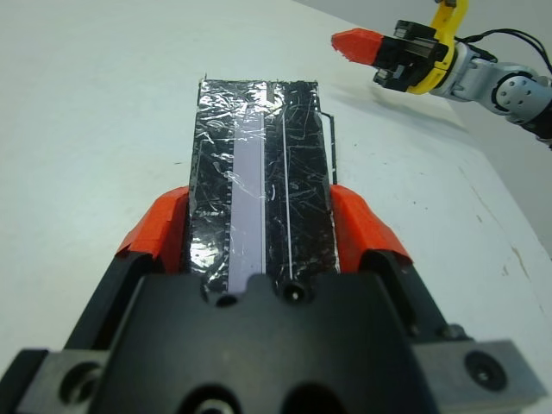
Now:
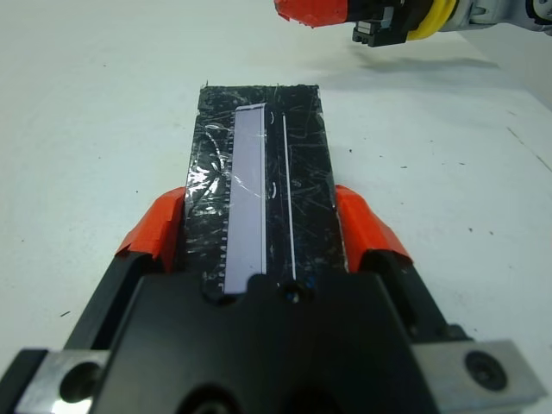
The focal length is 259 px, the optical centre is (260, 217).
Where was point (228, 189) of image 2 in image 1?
moved
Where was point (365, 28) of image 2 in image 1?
[383, 74]
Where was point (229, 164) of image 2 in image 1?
moved
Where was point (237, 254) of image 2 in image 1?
moved
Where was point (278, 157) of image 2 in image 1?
moved
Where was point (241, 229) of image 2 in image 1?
moved
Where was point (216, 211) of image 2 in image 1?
moved
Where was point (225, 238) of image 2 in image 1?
moved
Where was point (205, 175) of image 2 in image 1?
moved
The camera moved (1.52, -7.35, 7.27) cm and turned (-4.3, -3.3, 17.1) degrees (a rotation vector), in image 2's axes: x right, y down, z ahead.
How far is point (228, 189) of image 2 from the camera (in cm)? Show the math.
Same point in image 1: it moved, so can't triangulate
Depth ≈ 10.9 cm
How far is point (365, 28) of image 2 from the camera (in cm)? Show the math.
Same point in image 1: (383, 74)
Lens distortion: small
Without the rotation = (383, 74) rotated by (4.3, 3.3, -17.1) degrees = (354, 8)
Shift in y = 8 - 28 = -20 px
Pixels from centre = 8 - 217 = -209 px
Depth = (focal length · move down - pixels from centre · move ahead) / shift = (259 · (-7.35) - (-209) · 7.27) / (-20) = (-1903.65 - (-1519.43)) / (-20) = -384.22 / (-20) = 19.2 cm
